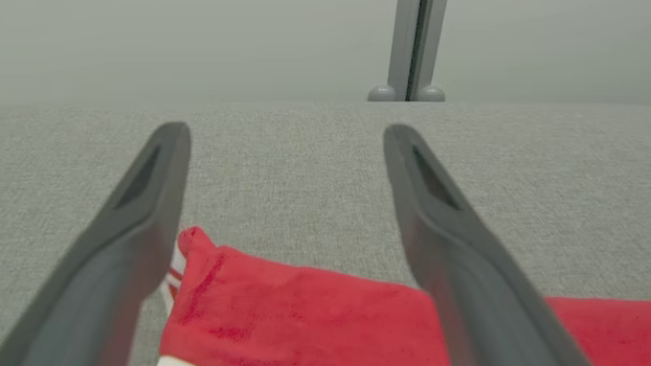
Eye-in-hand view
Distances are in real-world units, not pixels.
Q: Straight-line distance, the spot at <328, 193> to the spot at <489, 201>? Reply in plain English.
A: Roughly 9.7 cm in a straight line.
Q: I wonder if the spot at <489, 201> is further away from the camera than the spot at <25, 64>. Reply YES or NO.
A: NO
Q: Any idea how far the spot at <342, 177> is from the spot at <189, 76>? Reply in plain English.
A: 44.1 cm
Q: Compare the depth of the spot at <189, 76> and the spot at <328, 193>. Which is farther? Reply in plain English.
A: Looks like the spot at <189, 76>.
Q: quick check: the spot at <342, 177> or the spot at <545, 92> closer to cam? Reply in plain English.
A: The spot at <342, 177> is closer.
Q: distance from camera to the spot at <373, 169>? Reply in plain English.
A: 34.2 cm from the camera.
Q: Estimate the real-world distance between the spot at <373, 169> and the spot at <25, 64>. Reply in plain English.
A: About 57.7 cm, straight-line.
